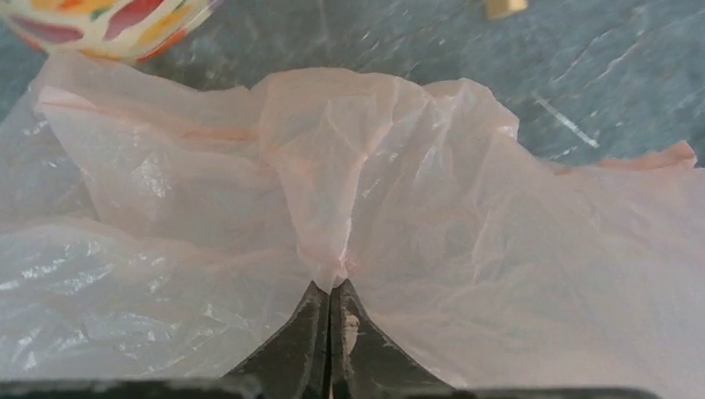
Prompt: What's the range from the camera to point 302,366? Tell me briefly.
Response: Approximately 8.3 cm.

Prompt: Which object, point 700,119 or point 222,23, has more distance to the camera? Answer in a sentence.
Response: The farther one is point 700,119.

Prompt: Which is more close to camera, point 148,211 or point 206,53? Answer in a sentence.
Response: That's point 148,211.

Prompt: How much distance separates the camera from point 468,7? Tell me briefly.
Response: About 32.0 cm.

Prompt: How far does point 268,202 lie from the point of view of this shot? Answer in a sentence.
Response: Its depth is about 20.0 cm.

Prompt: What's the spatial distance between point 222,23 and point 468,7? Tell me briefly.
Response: Just about 15.2 cm.

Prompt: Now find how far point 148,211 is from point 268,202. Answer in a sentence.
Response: It comes to 4.9 cm.

